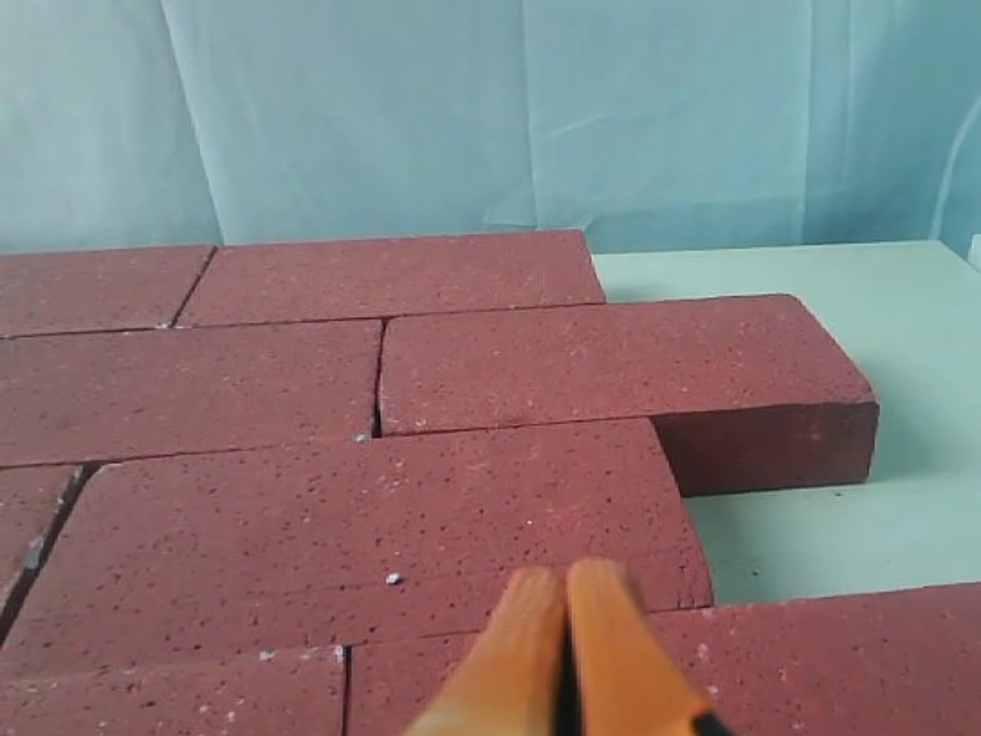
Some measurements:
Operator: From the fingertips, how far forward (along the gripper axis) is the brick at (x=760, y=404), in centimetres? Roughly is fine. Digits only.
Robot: 28
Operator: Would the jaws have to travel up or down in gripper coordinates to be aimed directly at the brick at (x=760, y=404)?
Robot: down
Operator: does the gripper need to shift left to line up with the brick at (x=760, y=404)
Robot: No.
